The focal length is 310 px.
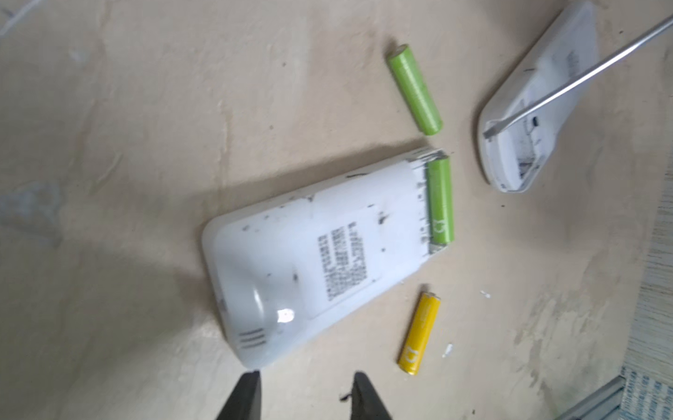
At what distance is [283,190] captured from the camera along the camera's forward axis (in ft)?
0.410

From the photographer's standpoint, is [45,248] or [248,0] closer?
[45,248]

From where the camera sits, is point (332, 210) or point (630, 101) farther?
point (630, 101)

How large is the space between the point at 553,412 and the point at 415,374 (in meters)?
0.294

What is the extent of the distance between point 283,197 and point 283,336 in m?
0.048

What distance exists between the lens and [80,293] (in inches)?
3.36

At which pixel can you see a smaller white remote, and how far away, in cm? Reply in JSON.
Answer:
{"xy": [562, 61], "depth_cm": 22.2}

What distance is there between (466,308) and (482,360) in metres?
0.054

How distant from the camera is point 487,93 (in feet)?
0.666

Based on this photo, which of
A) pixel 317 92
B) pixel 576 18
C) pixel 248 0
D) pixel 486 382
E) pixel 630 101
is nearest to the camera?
pixel 248 0

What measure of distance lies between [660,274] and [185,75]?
733 mm

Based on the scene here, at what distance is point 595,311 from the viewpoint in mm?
408

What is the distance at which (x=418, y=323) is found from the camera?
0.597 feet

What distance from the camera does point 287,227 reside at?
0.356ft

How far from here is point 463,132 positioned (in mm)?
194

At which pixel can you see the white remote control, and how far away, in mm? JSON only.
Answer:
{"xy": [310, 250], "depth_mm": 115}

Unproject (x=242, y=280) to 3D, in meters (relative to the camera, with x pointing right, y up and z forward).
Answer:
(-0.032, -0.022, 0.101)

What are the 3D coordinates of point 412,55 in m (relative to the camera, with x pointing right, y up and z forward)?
(0.033, 0.065, 0.146)

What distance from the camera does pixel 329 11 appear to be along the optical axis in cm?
12.6
